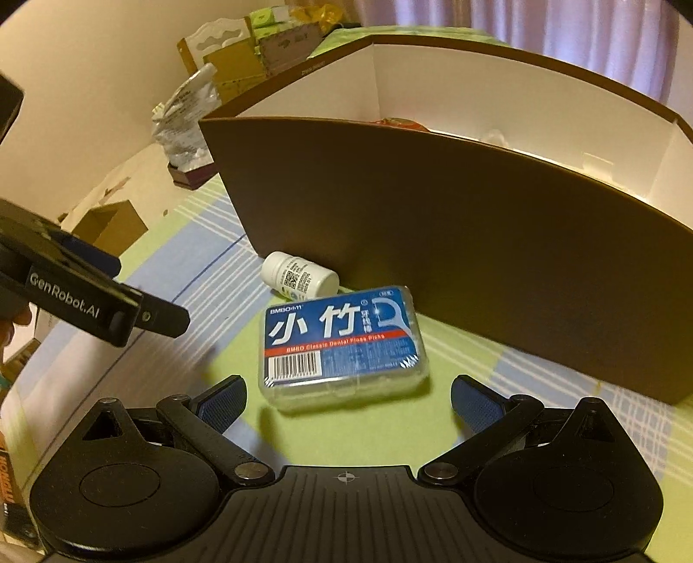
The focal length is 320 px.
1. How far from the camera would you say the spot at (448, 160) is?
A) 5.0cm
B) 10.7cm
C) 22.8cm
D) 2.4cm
B)
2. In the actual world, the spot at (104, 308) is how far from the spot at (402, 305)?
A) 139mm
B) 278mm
A)
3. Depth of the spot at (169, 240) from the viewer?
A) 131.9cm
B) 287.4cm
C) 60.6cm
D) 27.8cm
D)
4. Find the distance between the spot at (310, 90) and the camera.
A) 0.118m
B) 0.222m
B)
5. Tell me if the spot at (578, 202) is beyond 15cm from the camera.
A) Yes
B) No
B)
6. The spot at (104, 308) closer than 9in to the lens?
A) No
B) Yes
B)
